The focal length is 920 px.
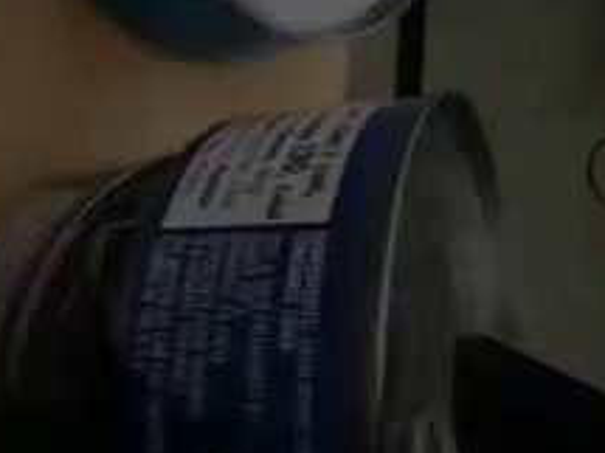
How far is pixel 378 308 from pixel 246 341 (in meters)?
0.014

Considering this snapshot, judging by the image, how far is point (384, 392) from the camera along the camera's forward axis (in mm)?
95

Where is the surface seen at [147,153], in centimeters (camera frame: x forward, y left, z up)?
(19.2, 3.3, 1.6)

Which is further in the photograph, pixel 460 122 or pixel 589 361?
pixel 589 361

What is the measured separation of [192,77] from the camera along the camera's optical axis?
0.654 ft

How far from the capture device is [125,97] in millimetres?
188

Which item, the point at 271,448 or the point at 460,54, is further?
the point at 460,54

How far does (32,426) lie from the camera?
0.249 ft

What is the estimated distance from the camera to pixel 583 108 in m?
2.002

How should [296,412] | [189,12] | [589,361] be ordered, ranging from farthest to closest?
1. [589,361]
2. [189,12]
3. [296,412]

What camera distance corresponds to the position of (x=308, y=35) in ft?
0.590

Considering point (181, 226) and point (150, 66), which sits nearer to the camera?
point (181, 226)

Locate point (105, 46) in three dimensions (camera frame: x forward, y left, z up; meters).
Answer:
(0.185, 0.041, 0.037)

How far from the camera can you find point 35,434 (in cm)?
7.5

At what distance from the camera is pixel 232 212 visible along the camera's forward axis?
0.106 metres

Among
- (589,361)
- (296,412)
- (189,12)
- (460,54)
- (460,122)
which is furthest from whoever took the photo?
(589,361)

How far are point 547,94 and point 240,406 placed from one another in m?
1.911

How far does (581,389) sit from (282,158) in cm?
4.1

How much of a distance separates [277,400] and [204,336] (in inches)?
0.44

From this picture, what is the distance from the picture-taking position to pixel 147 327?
10.4 cm

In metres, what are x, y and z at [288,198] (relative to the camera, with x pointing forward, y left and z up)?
(0.104, 0.002, 0.003)

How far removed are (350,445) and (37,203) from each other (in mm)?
87

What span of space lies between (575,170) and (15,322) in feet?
6.330
